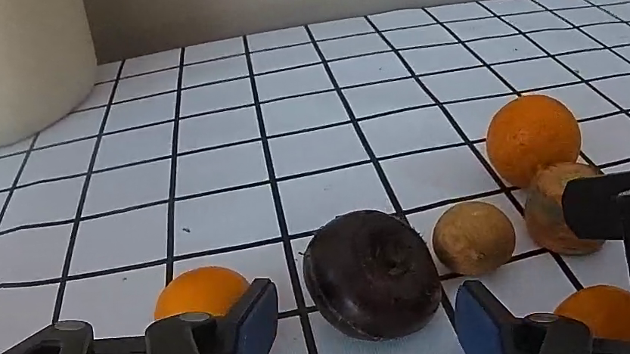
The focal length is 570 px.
(1) Numbering them 1 and 2 from the right in this photo, which gets number 1, the dark round fruit seen at 368,270 or the small brown fruit seen at 473,240?
Solution: the small brown fruit
(2) To get the dark round fruit seen at 368,270 sliding toward the larger orange seen at 532,130, which side of it do I hit, right or left, camera view?
Solution: left
